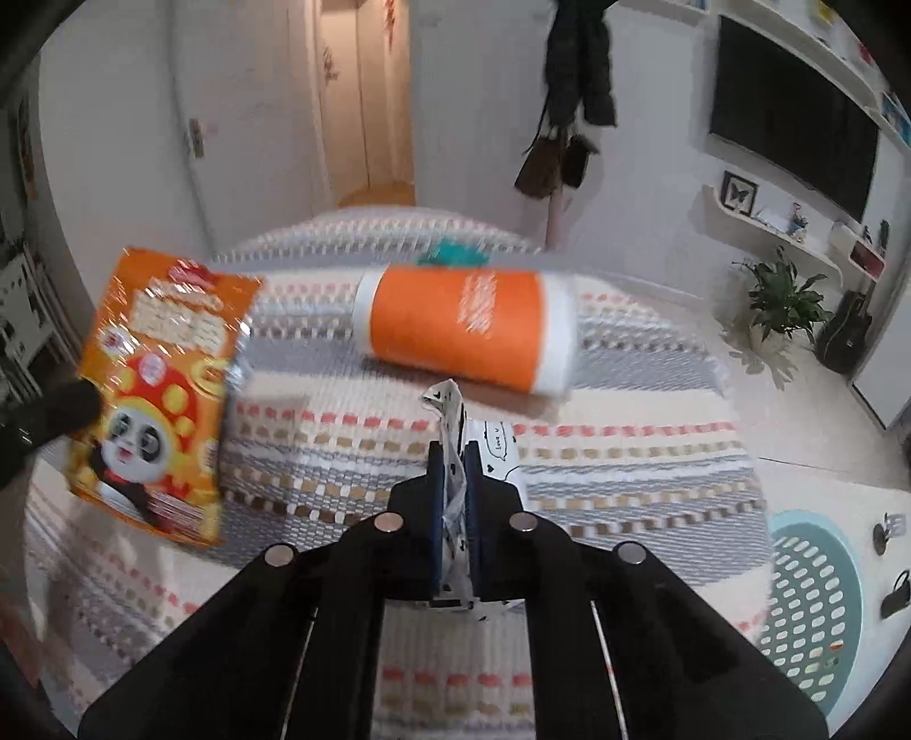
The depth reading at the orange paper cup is 16 cm.
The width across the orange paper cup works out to 6 cm.
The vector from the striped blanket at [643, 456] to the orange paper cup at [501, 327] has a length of 10 cm.
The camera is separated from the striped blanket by 17 cm.
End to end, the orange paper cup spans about 11 cm.
